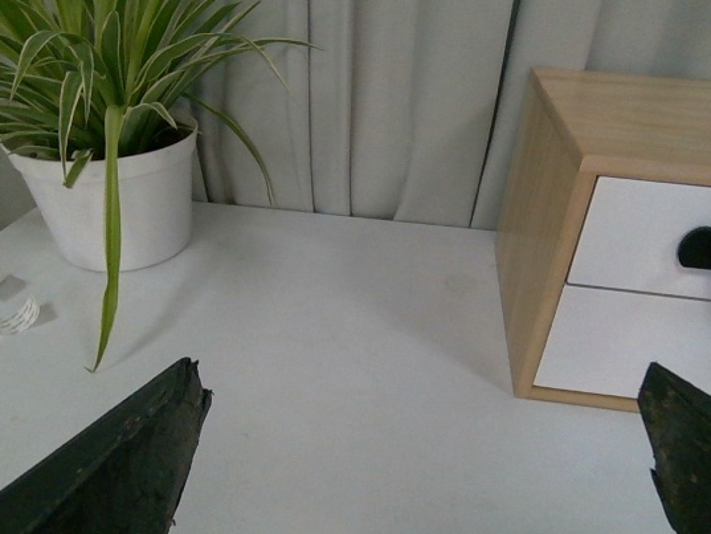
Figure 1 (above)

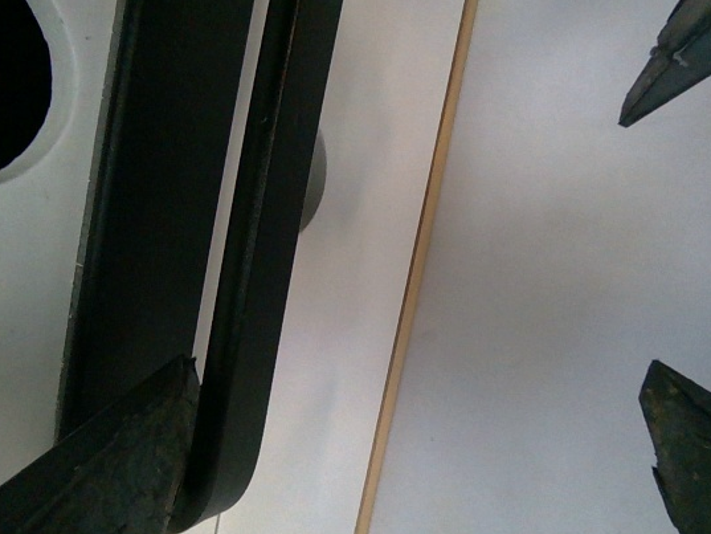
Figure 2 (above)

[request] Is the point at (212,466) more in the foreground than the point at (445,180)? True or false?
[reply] True.
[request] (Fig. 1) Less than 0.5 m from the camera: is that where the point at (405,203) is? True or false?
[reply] False.
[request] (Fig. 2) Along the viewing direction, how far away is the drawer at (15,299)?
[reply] 0.090 m.
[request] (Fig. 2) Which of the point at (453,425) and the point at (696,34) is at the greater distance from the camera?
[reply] The point at (453,425).
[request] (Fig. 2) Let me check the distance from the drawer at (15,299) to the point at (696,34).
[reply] 0.121 m.
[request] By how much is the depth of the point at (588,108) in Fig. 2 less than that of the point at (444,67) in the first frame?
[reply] 0.343 m.
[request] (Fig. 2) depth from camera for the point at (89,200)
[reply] 0.095 m.
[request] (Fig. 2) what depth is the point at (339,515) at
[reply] 0.241 m.
